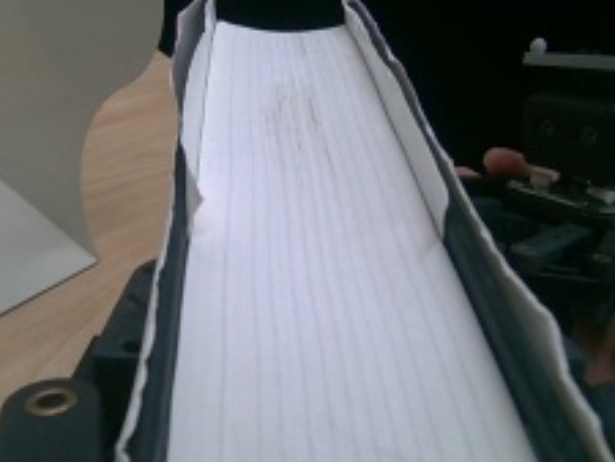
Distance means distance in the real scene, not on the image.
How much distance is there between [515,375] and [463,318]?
1.4 centimetres

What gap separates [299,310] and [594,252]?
161 mm

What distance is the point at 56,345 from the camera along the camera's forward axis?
0.894 ft

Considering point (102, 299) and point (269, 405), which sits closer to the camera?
point (269, 405)

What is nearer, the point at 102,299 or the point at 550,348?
the point at 550,348

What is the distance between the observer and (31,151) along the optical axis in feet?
1.028

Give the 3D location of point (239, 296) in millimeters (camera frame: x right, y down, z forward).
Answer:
(-11, 10, 93)

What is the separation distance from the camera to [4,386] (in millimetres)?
244

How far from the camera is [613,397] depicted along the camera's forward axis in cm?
6.9

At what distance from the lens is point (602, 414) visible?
0.219 feet

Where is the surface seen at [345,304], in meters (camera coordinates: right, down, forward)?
(0.006, 0.012, 0.093)

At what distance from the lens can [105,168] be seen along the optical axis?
397 mm

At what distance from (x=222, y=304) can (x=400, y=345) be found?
0.090ft

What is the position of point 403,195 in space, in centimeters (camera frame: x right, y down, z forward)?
(2.1, -0.8, 13.9)

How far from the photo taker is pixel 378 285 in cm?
9.7

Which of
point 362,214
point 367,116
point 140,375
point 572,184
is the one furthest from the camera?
point 572,184

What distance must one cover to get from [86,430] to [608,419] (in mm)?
56

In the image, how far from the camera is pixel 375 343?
87 mm

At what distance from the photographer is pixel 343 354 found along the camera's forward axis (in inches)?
3.34

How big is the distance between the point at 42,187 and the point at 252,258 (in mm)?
257

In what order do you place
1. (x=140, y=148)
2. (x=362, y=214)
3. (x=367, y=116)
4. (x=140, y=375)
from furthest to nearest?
(x=140, y=148) → (x=367, y=116) → (x=362, y=214) → (x=140, y=375)

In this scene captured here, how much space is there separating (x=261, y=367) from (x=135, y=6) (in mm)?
214

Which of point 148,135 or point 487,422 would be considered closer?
point 487,422
